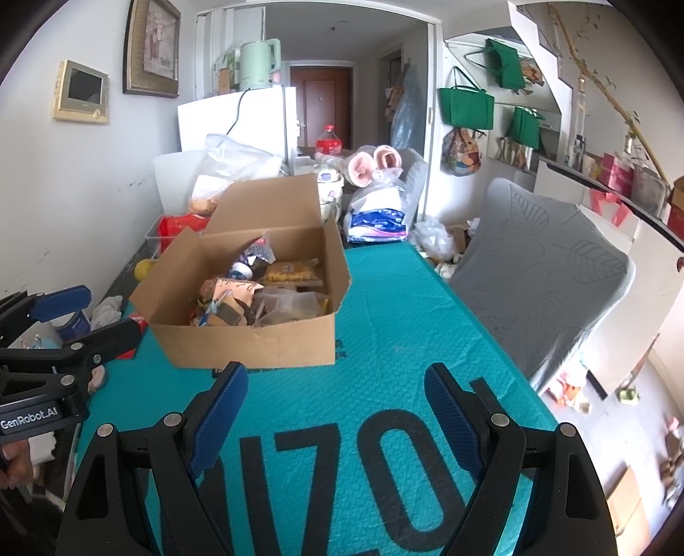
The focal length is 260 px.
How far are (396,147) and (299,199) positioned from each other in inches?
73.59

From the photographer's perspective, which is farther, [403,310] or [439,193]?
[439,193]

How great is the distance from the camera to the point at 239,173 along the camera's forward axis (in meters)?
0.589

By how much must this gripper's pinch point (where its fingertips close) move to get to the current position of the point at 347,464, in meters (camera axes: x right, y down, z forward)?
(0.010, 0.137, 0.095)

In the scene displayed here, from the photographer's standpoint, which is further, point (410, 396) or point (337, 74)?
point (337, 74)

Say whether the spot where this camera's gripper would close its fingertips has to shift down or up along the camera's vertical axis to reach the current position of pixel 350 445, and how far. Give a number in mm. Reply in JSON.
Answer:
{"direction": "down", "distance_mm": 123}

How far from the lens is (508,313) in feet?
1.597

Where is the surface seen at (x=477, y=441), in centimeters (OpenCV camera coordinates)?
(4.3, 4.5, 6.2)

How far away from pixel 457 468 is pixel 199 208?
0.707 metres

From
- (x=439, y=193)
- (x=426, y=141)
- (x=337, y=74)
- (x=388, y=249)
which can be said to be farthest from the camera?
(x=337, y=74)

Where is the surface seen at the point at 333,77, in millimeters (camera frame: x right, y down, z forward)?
(-41, -3104, 2890)

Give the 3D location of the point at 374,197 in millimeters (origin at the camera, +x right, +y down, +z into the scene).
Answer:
(88, -217, 578)

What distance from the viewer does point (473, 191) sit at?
77.17 inches

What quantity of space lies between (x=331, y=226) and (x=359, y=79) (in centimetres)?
372.4

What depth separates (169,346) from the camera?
28.4 centimetres

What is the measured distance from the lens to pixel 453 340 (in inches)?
13.99

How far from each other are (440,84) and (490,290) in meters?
1.799

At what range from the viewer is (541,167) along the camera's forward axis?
3.737 feet

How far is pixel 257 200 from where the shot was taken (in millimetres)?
535

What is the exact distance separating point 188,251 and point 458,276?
0.633m

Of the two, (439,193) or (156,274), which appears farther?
(439,193)

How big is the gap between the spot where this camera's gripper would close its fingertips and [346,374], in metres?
0.201

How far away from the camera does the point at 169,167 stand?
1.709 ft

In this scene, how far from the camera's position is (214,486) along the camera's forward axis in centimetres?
19.3

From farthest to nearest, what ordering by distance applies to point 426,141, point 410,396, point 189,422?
point 426,141 → point 410,396 → point 189,422

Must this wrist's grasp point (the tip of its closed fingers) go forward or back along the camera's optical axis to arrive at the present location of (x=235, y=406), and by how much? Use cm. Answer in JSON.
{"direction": "back", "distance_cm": 3.2}

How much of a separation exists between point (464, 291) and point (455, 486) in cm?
51.5
